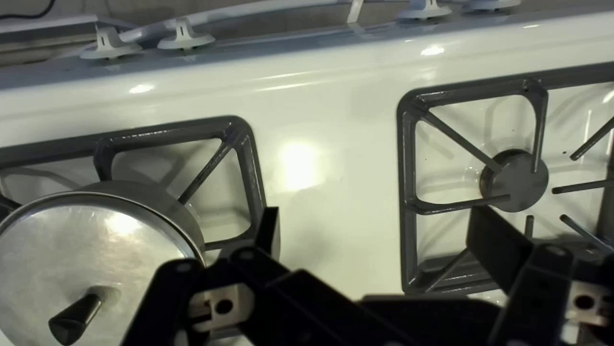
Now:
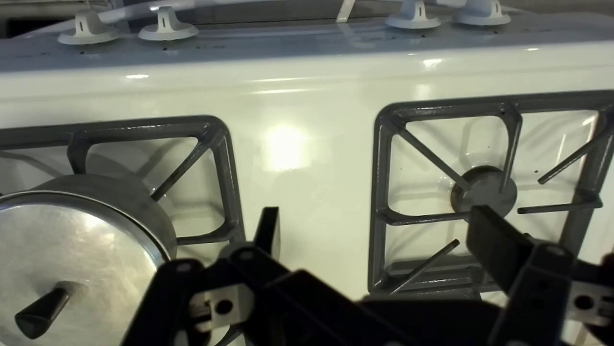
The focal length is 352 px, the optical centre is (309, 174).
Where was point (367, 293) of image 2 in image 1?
[399, 292]
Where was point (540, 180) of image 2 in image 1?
[572, 157]
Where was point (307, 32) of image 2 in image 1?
[319, 32]
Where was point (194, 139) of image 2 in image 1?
[218, 141]
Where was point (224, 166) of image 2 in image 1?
[249, 165]
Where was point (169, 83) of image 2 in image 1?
[190, 85]
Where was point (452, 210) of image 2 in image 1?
[482, 197]
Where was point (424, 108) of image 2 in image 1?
[447, 91]
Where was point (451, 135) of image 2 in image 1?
[474, 120]
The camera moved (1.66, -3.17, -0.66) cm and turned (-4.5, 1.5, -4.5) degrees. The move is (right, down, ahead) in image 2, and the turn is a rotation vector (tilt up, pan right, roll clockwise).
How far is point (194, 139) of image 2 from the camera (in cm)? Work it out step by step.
In image 1: (218, 141)
Lens distortion: small
Without the rotation = (218, 141) rotated by (4.5, -1.5, 4.5) degrees = (211, 105)
Parallax in y = 105 − 139 = -34 px
Pixels from centre = 105 − 174 = -69 px
Depth = (focal length × move down − pixels from centre × move ahead) / parallax = (352 × (-3.17) − (-69) × (-0.66)) / (-34) = (-1115.84 − 45.54) / (-34) = -1161.38 / (-34) = 34.2 cm
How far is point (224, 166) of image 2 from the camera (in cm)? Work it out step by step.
In image 1: (249, 165)
Lens distortion: small
Without the rotation = (249, 165) rotated by (4.5, -1.5, 4.5) degrees = (241, 132)
Parallax in y = 132 − 166 = -34 px
Pixels from centre = 132 − 174 = -42 px
Depth = (focal length × move down − pixels from centre × move ahead) / parallax = (352 × (-3.17) − (-42) × (-0.66)) / (-34) = (-1115.84 − 27.72) / (-34) = -1143.56 / (-34) = 33.6 cm
